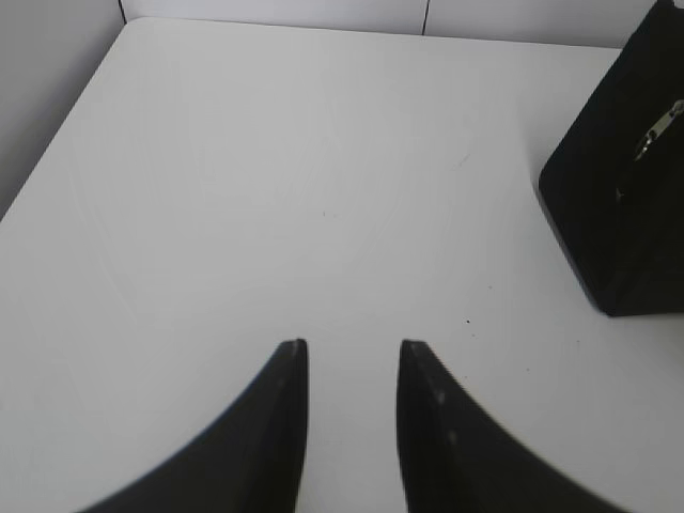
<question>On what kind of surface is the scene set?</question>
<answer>A plain white tabletop</answer>
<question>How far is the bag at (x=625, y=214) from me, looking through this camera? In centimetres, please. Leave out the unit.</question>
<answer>37.8</answer>
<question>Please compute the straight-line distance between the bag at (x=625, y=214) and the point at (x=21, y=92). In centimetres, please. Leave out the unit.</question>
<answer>52.5</answer>
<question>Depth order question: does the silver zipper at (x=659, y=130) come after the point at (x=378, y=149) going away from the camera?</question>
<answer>no</answer>
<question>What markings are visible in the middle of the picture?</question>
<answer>A few small dark specks</answer>
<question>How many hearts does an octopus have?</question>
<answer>An octopus has three hearts.</answer>
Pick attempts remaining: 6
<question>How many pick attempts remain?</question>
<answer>There are 6 pick attempts remaining.</answer>
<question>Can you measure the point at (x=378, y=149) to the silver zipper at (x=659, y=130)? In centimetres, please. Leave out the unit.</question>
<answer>26.3</answer>
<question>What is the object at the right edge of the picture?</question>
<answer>A black bag</answer>
